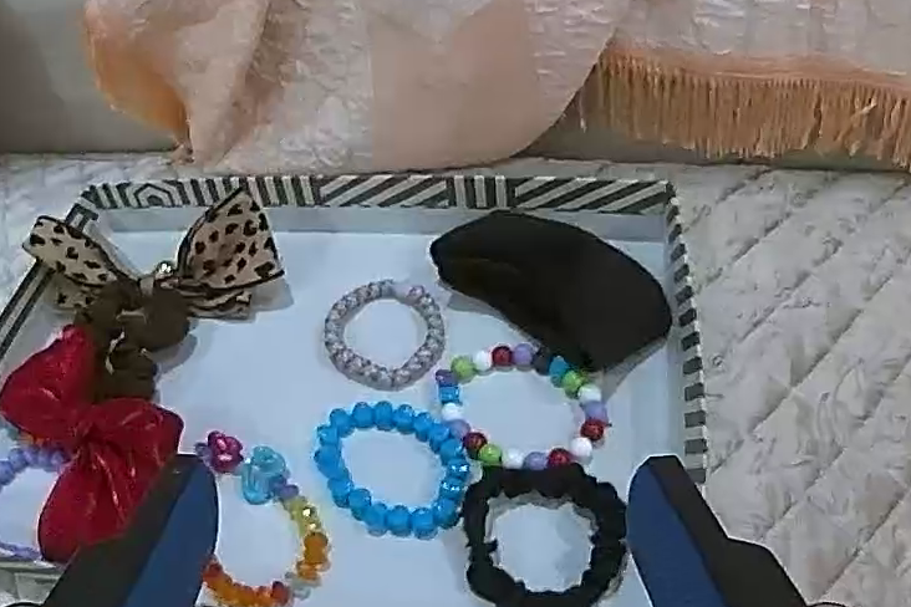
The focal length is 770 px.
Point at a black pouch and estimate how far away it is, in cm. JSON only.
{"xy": [555, 289], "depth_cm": 32.4}
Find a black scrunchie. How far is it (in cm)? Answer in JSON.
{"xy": [543, 550], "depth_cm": 26.9}
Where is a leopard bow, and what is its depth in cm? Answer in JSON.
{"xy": [233, 246], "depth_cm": 37.7}
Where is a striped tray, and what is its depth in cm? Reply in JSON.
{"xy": [681, 347], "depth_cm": 30.3}
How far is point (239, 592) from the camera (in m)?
0.271
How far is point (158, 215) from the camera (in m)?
0.432
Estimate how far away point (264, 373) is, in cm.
35.2
